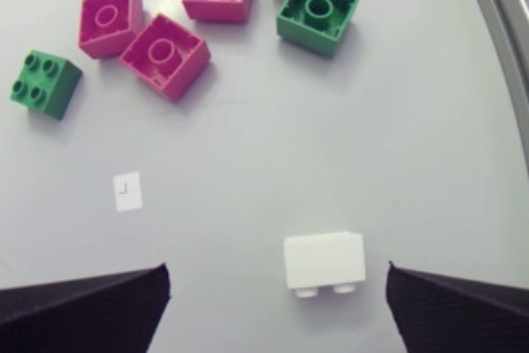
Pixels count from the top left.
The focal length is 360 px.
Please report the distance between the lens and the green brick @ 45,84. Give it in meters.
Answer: about 0.162 m
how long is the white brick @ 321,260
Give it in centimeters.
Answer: about 3.1 cm
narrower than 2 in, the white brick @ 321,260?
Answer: yep
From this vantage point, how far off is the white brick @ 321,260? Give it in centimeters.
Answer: about 14.1 cm
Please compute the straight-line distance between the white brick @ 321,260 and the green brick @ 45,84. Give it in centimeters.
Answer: about 16.6 cm
